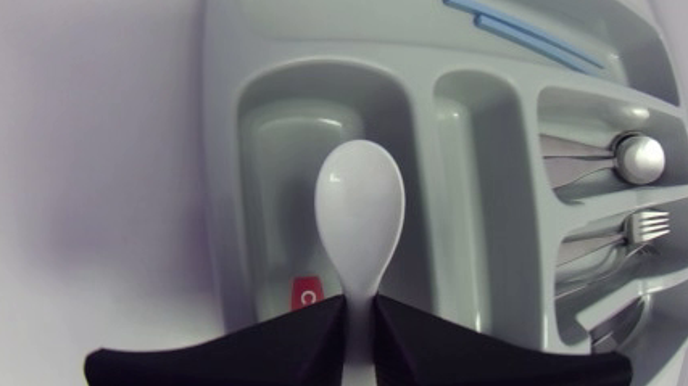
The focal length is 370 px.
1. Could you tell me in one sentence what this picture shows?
A gripper with black fingers holds a white spoon over a grey cutlery tray containing metal utensils, thin blue sticks and a small red item.
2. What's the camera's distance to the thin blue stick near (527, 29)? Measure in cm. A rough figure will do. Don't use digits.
Twenty centimetres.
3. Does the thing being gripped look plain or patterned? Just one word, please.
Plain
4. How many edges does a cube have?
Twelve edges
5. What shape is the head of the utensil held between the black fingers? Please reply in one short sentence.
It is a rounded oval that tapers toward the handle.
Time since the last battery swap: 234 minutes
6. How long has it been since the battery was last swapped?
234 minutes
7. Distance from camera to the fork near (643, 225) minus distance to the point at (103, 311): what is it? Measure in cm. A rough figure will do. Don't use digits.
Eleven centimetres.
